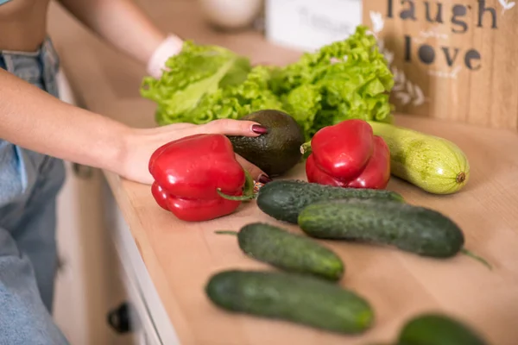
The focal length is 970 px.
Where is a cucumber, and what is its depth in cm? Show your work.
Location: (290, 299)
Edges: (207, 284), (373, 315)
Size in pixels = √((373 - 207)² + (315 - 284)²) = 169 px
True size ≈ 13.0 cm
Depth = focal length · true size / size in pixels = 970 · 13.0 / 169 = 74.6 cm
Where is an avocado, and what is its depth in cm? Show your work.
Location: (271, 142)
Edges: (232, 146), (304, 139)
Size in pixels = √((304 - 232)² + (146 - 139)²) = 72 px
True size ≈ 7.1 cm
Depth = focal length · true size / size in pixels = 970 · 7.1 / 72 = 95.7 cm
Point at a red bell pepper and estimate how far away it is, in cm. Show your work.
Location: (198, 177)
Edges: (149, 172), (252, 183)
Size in pixels = √((252 - 149)² + (183 - 172)²) = 104 px
True size ≈ 9.5 cm
Depth = focal length · true size / size in pixels = 970 · 9.5 / 104 = 88.6 cm
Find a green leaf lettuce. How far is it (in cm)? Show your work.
Location: (275, 86)
Edges: (141, 90), (393, 81)
Size in pixels = √((393 - 141)² + (90 - 81)²) = 252 px
True size ≈ 27.3 cm
Depth = focal length · true size / size in pixels = 970 · 27.3 / 252 = 105.1 cm
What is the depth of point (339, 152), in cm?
89.4
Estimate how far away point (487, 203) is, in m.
0.93
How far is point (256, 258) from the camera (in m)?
0.82
